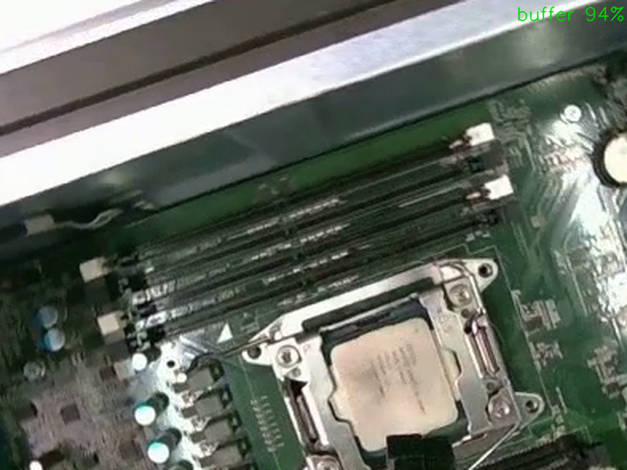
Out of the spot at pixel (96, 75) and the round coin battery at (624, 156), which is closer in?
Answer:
the spot at pixel (96, 75)
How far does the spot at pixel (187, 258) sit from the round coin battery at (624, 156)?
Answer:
17.1 cm
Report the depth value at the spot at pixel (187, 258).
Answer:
24.7 cm
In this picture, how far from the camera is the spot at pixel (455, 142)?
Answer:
23.7 cm
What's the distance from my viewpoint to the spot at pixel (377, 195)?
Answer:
24.1 cm
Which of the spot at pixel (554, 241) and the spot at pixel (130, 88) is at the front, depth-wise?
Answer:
the spot at pixel (130, 88)
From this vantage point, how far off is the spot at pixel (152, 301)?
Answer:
24.7 cm
